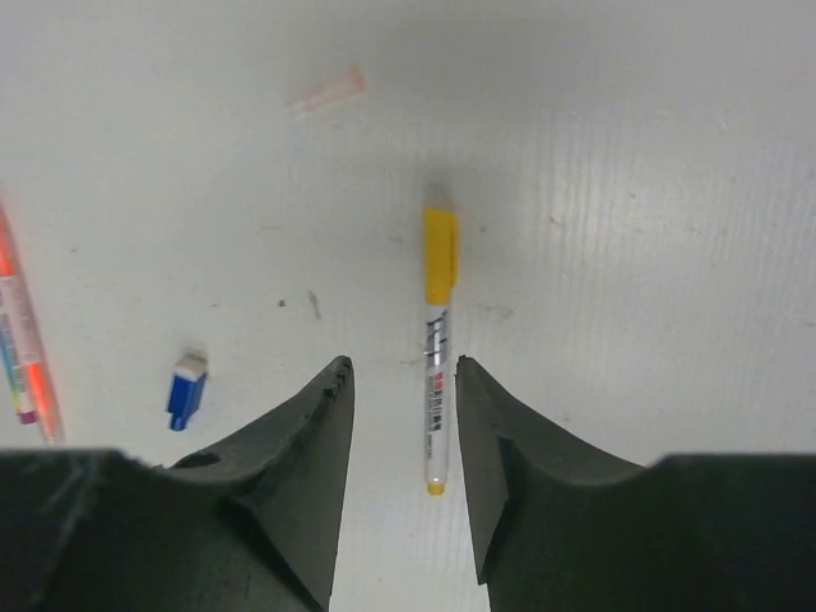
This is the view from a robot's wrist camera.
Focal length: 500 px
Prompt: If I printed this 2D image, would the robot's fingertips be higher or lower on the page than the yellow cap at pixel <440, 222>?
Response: In the 2D image, the robot's fingertips appear lower than the yellow cap at pixel <440, 222>.

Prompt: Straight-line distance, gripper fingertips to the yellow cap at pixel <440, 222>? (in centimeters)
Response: 8.2cm, roughly.

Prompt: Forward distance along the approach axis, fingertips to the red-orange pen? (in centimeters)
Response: The red-orange pen: 8.9cm.

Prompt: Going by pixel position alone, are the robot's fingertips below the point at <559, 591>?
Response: No.

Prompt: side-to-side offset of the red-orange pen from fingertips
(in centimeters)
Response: My estimate is 20.4cm left.

